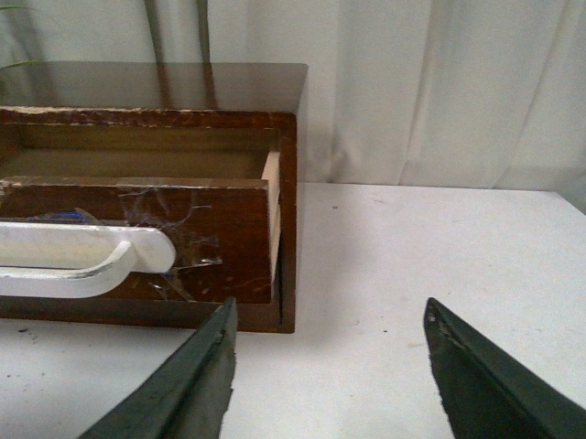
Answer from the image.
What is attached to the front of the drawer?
A white handle
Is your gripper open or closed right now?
Open
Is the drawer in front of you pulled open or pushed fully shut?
Partly open
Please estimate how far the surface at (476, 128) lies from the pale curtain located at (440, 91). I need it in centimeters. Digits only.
9.0
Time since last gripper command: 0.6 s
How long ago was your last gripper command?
0.6 s
